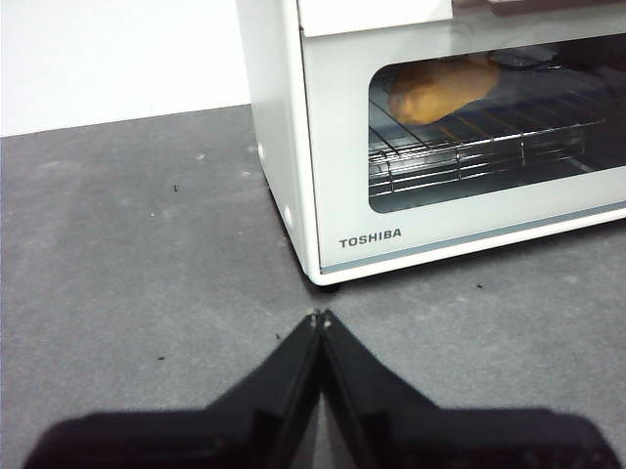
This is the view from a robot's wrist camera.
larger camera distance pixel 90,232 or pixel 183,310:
pixel 90,232
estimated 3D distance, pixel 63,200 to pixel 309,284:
30 cm
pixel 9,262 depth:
38 cm
